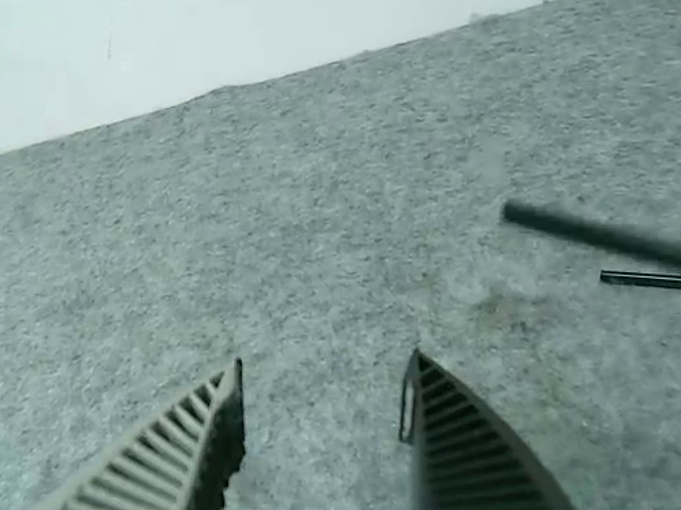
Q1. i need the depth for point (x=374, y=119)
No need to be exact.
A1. 0.38 m.

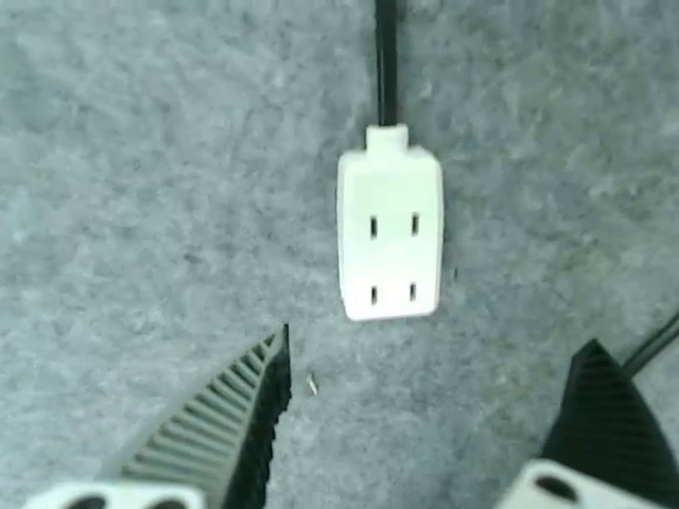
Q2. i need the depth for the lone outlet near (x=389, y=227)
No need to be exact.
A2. 0.14 m.

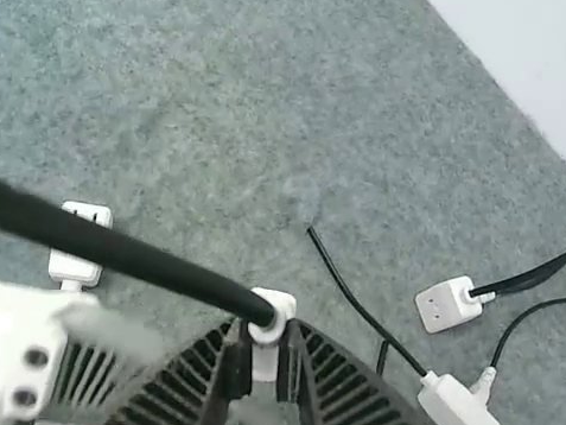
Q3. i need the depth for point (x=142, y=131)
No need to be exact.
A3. 0.40 m.

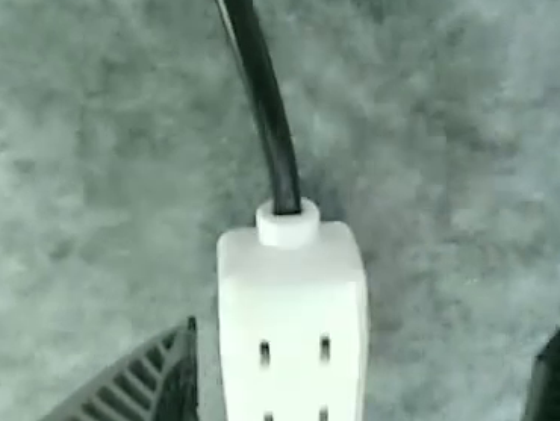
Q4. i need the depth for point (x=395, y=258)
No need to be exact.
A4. 0.16 m.

